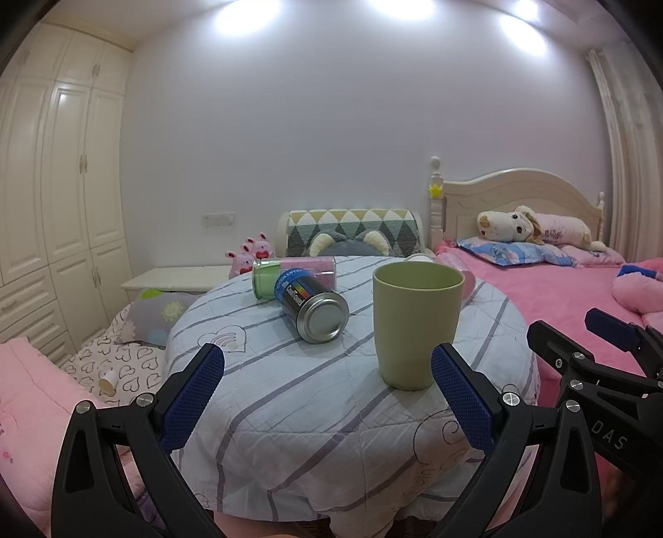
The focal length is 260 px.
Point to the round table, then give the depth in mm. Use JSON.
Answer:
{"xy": [315, 418], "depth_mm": 177}

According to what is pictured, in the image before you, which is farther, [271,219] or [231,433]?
[271,219]

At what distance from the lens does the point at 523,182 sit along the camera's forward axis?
1.149 m

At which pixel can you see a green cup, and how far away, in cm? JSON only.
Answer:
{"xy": [415, 327], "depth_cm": 17.4}

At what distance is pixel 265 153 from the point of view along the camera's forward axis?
129.9 cm

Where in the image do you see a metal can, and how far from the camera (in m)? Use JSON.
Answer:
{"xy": [313, 306], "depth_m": 0.267}

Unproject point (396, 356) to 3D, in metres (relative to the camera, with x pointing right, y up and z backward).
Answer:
(0.056, -0.067, -0.191)

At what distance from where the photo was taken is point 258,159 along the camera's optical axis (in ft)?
4.306

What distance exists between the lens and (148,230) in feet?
4.972

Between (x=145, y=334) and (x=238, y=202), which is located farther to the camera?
(x=238, y=202)

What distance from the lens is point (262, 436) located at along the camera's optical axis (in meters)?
0.165

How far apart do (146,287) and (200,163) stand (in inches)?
31.89

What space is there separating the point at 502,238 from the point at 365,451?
1303 mm

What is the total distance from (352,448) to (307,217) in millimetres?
1203

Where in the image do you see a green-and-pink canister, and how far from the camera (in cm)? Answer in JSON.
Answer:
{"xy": [268, 281], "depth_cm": 38.9}

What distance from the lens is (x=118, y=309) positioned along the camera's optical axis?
1.461m

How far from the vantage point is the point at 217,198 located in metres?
1.406

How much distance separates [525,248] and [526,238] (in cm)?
11.3

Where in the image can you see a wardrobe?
(50,215)

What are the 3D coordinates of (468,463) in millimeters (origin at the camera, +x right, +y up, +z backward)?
(131, -176, -157)

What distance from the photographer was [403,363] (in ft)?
0.625
